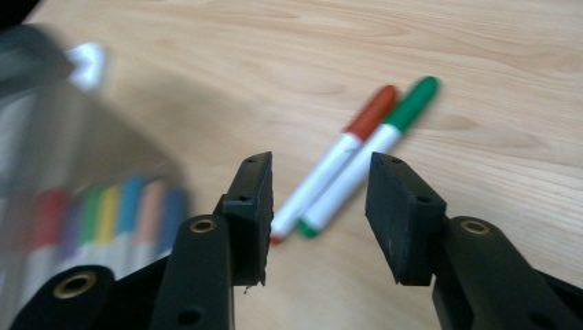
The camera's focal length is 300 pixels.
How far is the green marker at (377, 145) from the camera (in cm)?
19.6
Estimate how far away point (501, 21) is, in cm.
21.1
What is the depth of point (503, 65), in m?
0.20
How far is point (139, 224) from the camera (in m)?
0.22
